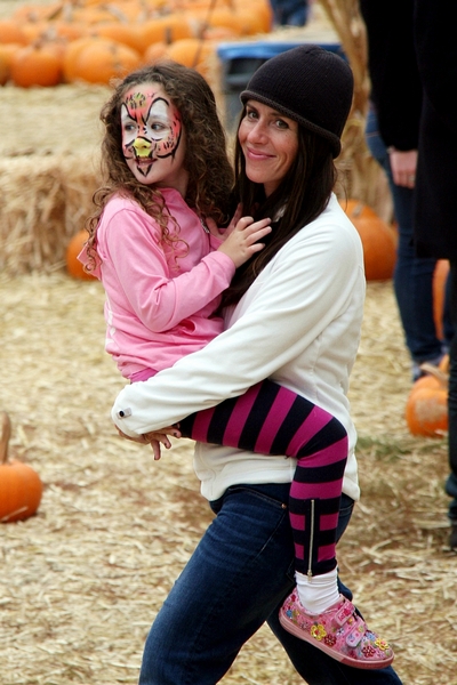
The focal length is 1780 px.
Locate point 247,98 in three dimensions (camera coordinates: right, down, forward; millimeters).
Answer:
(39, -503, 3662)

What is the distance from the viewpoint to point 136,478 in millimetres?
7280

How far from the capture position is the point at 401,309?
26.1 feet

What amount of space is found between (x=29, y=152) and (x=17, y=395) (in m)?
4.64

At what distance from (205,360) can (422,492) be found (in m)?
3.56

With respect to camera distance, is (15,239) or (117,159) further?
(15,239)

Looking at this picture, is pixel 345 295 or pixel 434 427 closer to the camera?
pixel 345 295

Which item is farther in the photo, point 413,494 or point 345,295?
point 413,494

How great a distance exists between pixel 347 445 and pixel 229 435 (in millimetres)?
244

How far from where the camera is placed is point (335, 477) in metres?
3.49

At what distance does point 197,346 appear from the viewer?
12.0 ft

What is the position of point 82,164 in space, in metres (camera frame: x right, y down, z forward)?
(-0.99, -1.21, 12.08)

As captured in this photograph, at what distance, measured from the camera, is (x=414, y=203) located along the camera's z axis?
231 inches

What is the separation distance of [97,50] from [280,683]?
13453 mm

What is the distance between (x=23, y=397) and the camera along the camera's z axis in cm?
869

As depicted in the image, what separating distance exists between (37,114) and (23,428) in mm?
8129

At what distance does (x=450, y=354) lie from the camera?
18.9ft

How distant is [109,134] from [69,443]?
4.01m

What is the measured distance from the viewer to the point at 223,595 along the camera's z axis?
3.44 metres

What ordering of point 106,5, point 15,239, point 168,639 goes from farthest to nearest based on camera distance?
point 106,5 → point 15,239 → point 168,639

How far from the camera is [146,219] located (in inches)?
143

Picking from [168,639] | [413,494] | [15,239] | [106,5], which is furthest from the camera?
[106,5]

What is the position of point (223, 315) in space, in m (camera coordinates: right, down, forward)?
(-0.01, -0.06, 3.86)
